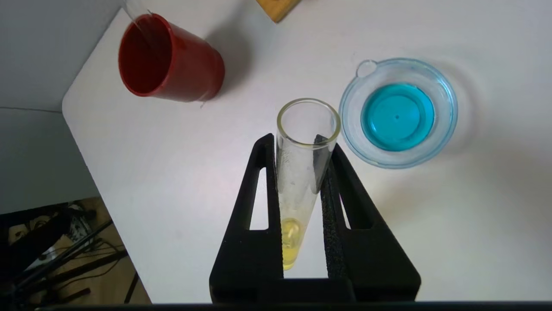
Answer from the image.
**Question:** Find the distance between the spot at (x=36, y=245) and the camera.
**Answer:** 1503 mm.

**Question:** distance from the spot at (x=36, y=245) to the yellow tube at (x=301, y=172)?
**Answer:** 1973 mm.

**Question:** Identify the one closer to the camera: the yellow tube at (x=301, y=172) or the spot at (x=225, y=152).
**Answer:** The yellow tube at (x=301, y=172).

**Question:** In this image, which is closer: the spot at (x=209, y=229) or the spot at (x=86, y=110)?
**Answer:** The spot at (x=209, y=229).

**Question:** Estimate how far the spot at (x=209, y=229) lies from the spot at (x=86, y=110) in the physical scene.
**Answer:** 314 mm.

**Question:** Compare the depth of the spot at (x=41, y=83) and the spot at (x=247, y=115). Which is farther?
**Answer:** The spot at (x=41, y=83).

